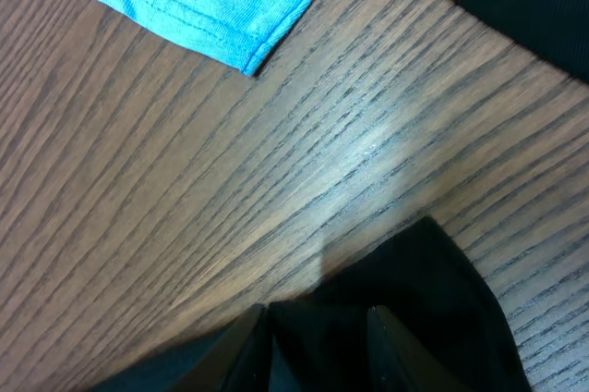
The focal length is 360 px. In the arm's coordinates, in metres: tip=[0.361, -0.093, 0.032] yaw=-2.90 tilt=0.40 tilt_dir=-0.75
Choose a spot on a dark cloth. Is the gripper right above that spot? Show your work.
Dark cloth: at (416, 277)
Where the gripper would land: (342, 277)
Error right in the image ≈ 0.027 m
Error up in the image ≈ 0.003 m
Image right, in the arm's axes = (cos(yaw), sin(yaw)) = (cos(-2.90), sin(-2.90)) = (-0.971, -0.239)
Image up, in the arm's axes = (-sin(yaw), cos(yaw)) = (0.239, -0.971)
Move = error right × image right + error up × image up = 0.027 × (-0.971, -0.239) + 0.003 × (0.239, -0.971) = (-0.026, -0.009) m
Target = tip + move = (0.361, -0.093) + (-0.026, -0.009) = (0.335, -0.102) m
Distance to move = √((-0.026)² + (-0.009)²) = 0.028 m
Lined up (within 0.02 m)? 0.028 ≥ 0.02, so no
